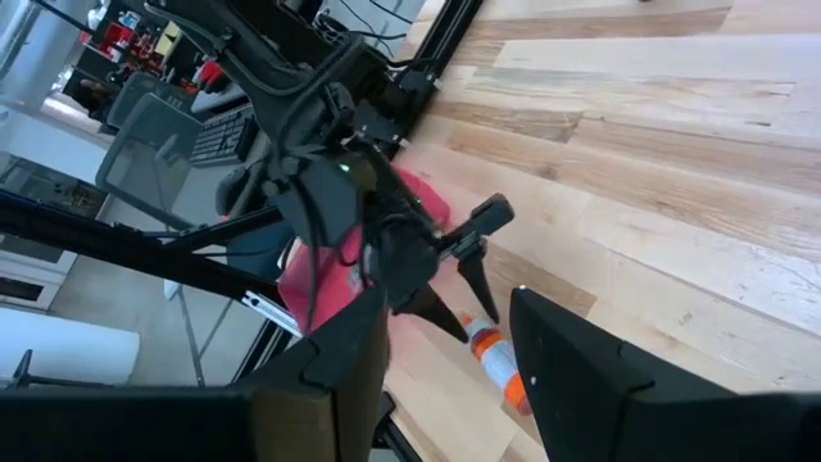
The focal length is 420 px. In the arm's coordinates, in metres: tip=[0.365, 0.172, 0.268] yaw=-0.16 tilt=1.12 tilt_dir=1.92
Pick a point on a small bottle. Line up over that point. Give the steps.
Small bottle: pixel (491, 348)
Spot straight below the gripper: (721, 413)
Offset right in the image ~ -0.149 m
Offset up in the image ~ 0.064 m
Image right, in the arm's axes = (cos(yaw), sin(yaw)) = (cos(-0.16), sin(-0.16)) = (0.987, -0.159)
Image up, in the arm's axes = (-sin(yaw), cos(yaw)) = (0.159, 0.987)
Move = offset right * image right + offset up * image up = -0.149 * (0.987, -0.159) + 0.064 * (0.159, 0.987) = (-0.137, 0.087) m
Target = tip + move = (0.365, 0.172) + (-0.137, 0.087) = (0.228, 0.259) m
Length of the move = sqrt((-0.137)**2 + 0.087**2) = 0.162 m
Lined up to begin with (within 0.02 m)? 0.162 >= 0.02, so no
